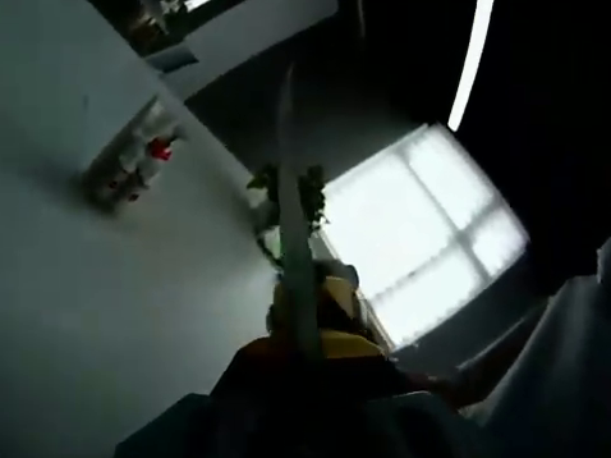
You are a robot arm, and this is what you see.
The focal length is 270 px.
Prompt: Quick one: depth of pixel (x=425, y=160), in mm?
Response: The estimated depth of pixel (x=425, y=160) from the camera is 2688 mm.

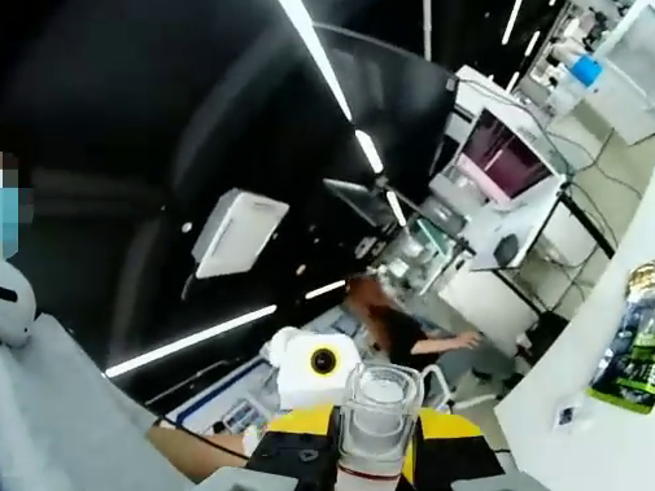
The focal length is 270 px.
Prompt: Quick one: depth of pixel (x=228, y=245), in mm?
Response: The estimated depth of pixel (x=228, y=245) from the camera is 2532 mm.

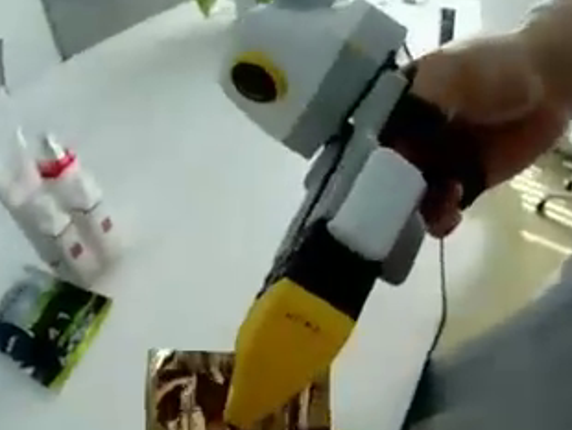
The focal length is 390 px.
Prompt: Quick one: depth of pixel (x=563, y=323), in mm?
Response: The estimated depth of pixel (x=563, y=323) from the camera is 181 mm.

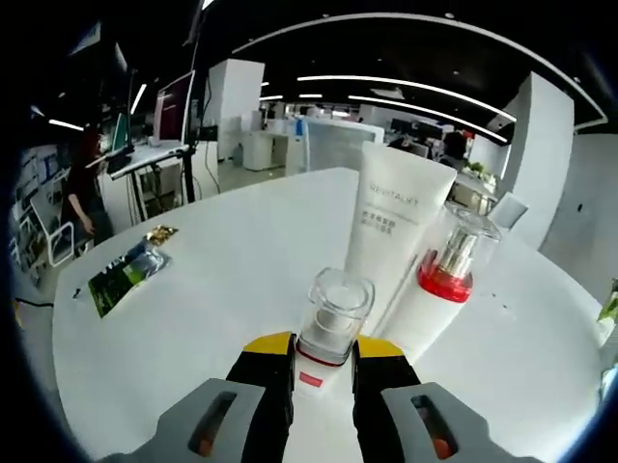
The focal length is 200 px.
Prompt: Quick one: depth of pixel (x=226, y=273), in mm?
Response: The estimated depth of pixel (x=226, y=273) from the camera is 258 mm.

